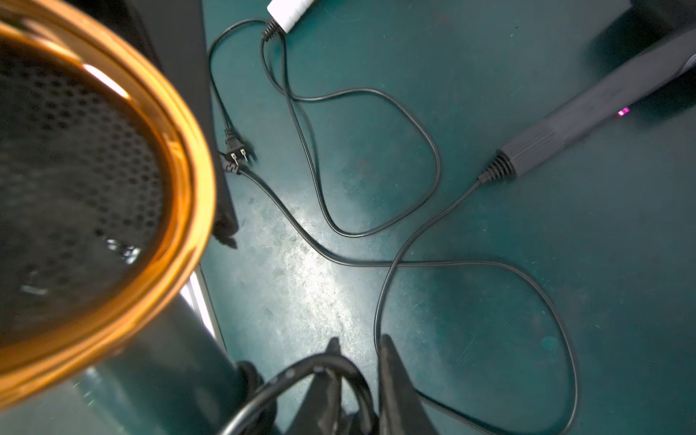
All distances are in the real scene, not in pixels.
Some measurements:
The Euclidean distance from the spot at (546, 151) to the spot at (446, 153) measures 9.0 cm.
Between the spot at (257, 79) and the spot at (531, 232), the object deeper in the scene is the spot at (257, 79).
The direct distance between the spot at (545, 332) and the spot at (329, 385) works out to 25.7 cm.
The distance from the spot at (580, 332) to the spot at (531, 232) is 9.4 cm.
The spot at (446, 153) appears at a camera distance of 27.6 cm.
